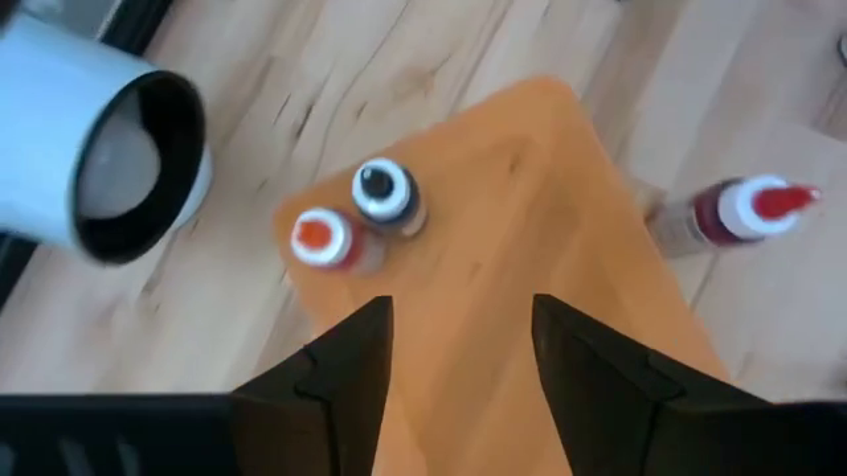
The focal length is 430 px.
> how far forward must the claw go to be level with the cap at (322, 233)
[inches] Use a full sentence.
In the pointing direction, the distance still to close between the jaws and the cap at (322, 233) is 3.8 inches.
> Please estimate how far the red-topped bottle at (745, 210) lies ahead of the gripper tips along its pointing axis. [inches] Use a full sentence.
Only counting the approach direction, the red-topped bottle at (745, 210) is forward of the fingertip plane by 3.7 inches.
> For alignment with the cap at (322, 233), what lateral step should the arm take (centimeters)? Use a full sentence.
To line the gripper up with the cap at (322, 233), it needs to move 6.0 centimeters to the left.
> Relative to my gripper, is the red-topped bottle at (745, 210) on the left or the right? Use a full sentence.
The side of the gripper that the red-topped bottle at (745, 210) is on is the right.
